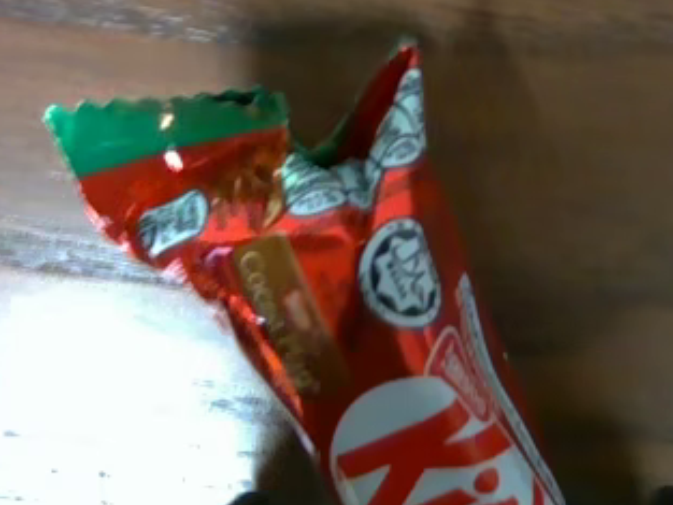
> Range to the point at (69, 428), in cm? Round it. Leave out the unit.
10
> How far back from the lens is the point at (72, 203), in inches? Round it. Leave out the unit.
4
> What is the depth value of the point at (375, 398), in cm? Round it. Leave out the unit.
7
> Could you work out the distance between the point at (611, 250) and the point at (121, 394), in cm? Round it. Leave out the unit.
7
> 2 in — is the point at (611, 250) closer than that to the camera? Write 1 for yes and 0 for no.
0
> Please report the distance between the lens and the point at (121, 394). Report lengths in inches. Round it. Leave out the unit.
4
